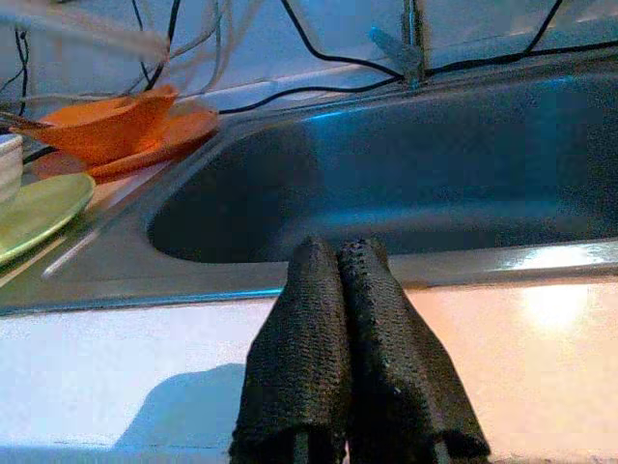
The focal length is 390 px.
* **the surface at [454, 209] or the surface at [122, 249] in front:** the surface at [122, 249]
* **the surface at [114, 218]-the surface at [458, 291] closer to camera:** the surface at [458, 291]
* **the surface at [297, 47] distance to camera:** 53.5 cm
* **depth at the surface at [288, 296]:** 7.2 cm
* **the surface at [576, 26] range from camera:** 47.1 cm
